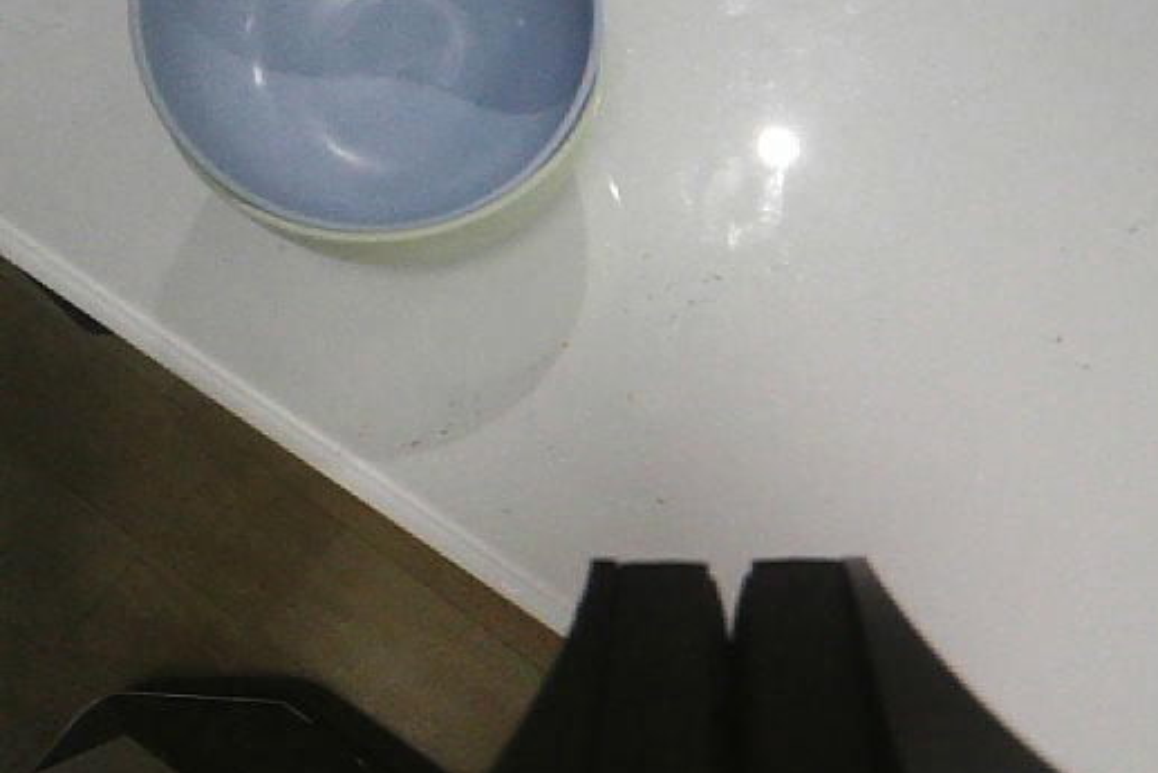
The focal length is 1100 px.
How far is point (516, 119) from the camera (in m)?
0.369
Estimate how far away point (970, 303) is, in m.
0.380
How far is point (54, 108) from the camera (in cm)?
39.3
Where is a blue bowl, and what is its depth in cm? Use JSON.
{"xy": [366, 7], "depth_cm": 37.8}
